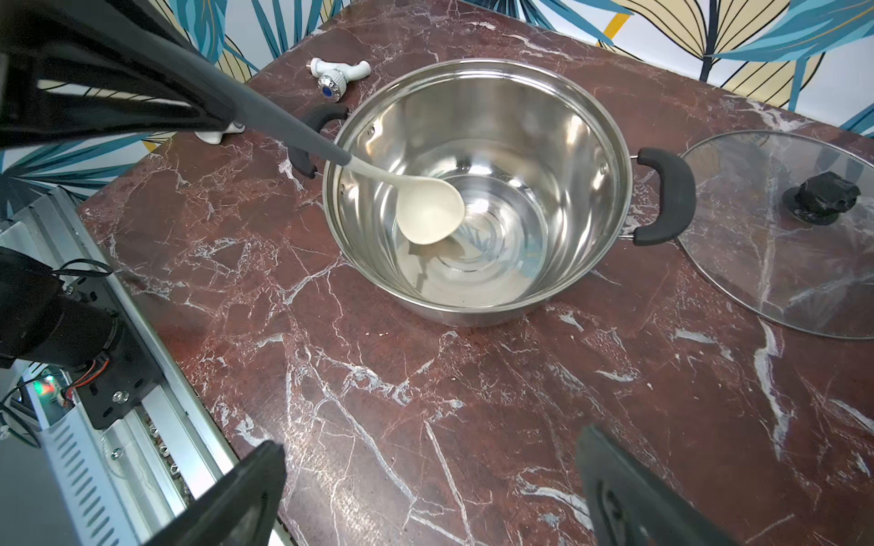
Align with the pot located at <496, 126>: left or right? right
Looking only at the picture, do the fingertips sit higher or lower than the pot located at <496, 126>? lower
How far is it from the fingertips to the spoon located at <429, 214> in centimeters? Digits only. 25.2
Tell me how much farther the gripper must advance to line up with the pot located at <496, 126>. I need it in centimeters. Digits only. 31.6
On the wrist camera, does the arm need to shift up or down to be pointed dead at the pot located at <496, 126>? up
